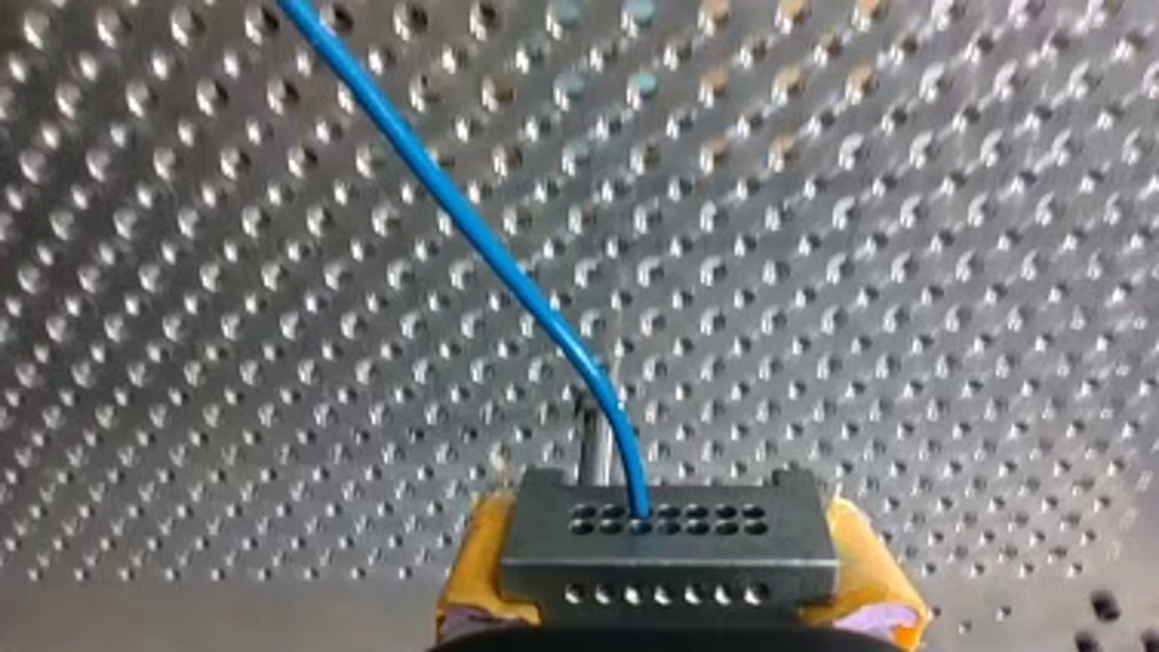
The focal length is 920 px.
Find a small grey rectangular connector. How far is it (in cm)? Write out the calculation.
Position in the image: (730, 555)
Endpoints: (505, 547), (834, 547)
Apparent size = 834 - 505 = 329 px
Physical size ≈ 4.3 cm
Depth = focal length × physical size / apparent size = 920 × 4.3 / 329 = 12.0 cm
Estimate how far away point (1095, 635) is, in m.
0.41
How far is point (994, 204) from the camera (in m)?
0.28
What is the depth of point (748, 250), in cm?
28.9
